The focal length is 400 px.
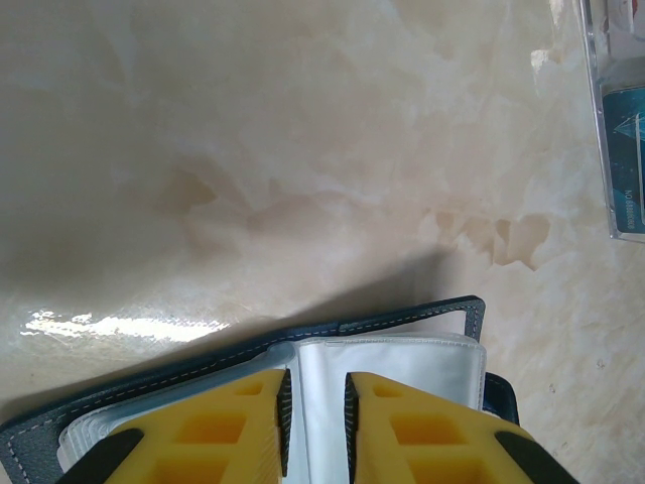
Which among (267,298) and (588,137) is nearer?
(267,298)

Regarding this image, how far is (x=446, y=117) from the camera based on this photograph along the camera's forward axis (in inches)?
5.43

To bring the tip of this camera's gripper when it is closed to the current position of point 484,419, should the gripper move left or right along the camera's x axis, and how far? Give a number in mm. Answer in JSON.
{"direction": "right", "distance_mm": 28}

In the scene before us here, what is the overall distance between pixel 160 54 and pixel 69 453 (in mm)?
109

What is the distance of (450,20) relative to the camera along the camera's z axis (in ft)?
0.411

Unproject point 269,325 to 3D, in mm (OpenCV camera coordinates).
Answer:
(-16, 27, 134)

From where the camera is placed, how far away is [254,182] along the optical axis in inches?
4.50

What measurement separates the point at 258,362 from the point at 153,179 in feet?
0.212

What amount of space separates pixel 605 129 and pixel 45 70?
21.4cm

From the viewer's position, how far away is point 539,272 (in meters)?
0.198

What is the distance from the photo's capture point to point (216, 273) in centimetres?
11.9

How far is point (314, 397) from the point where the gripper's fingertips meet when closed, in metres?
0.053

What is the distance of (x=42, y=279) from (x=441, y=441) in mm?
98

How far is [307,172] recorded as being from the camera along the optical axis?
0.121 metres

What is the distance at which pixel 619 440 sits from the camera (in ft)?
1.142

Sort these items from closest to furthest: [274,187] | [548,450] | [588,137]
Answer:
[274,187] < [588,137] < [548,450]

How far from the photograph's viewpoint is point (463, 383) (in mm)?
137

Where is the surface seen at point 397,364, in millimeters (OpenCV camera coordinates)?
(28, 41, 138)

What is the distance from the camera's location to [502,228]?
173mm

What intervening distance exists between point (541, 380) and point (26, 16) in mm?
285

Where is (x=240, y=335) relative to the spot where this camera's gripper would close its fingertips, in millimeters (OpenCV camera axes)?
(-26, -5, 36)

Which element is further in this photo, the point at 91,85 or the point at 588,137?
the point at 588,137

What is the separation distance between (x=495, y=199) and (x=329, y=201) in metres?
0.079

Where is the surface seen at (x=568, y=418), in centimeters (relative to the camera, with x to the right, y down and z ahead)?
(18.1, 12.4, 28.0)

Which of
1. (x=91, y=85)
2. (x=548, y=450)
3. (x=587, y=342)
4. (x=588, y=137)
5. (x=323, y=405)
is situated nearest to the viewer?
(x=91, y=85)

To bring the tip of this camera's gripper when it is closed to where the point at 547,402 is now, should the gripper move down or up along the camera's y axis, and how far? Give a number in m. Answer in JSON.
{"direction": "down", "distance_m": 0.068}

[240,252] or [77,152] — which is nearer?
[77,152]
